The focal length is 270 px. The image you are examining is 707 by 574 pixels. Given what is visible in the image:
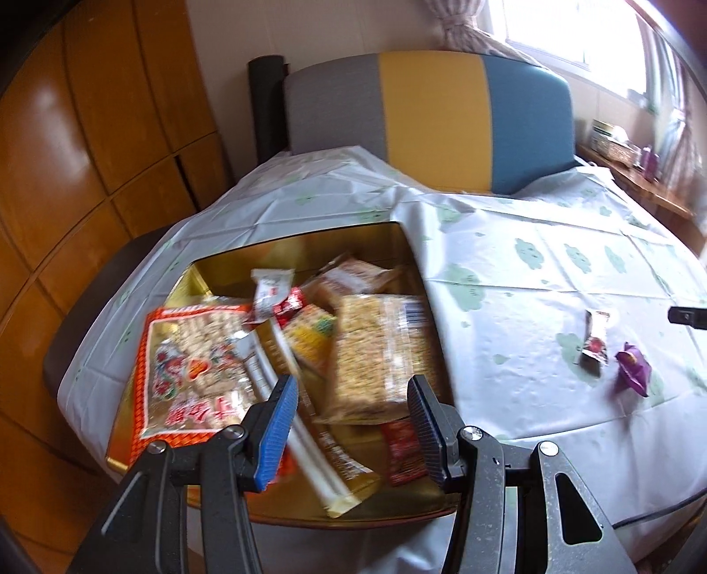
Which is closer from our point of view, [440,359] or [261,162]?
[440,359]

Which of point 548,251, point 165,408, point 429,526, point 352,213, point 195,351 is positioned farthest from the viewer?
point 352,213

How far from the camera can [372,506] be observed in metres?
0.147

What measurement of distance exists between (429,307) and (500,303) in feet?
0.354

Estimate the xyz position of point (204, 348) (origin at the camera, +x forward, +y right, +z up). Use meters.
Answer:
(0.230, -0.140, -0.038)

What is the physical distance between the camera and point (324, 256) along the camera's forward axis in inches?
12.50

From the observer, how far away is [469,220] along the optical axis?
35.6cm

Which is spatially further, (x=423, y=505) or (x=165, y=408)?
(x=165, y=408)

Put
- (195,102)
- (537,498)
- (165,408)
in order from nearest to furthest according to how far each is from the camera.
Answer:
(537,498) < (165,408) < (195,102)

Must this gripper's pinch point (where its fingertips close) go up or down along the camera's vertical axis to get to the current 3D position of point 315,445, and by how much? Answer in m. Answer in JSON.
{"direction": "down", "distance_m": 0.058}

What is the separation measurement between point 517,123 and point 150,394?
3.754 ft

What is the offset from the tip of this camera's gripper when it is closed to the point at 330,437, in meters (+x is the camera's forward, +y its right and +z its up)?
(0.037, -0.014, -0.052)

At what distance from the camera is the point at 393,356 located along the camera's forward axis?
0.176 meters

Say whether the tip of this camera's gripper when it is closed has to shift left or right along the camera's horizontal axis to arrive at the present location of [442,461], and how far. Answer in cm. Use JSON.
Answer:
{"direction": "right", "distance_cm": 2.5}

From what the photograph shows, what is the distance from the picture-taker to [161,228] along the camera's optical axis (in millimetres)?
617

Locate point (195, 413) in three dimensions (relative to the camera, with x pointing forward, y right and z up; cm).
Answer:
(17.6, -12.2, -8.3)

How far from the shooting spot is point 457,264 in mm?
298

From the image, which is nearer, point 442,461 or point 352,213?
point 442,461

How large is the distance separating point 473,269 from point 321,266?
182 mm

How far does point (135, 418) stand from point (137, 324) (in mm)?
233

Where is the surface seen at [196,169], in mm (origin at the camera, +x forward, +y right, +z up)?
(1001, -724, 649)

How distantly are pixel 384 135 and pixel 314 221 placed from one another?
63.0cm

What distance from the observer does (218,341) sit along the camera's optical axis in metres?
0.236

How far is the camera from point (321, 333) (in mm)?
228

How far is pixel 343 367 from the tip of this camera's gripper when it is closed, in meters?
0.043

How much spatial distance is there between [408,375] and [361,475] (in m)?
0.073

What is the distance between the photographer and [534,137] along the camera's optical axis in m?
0.654
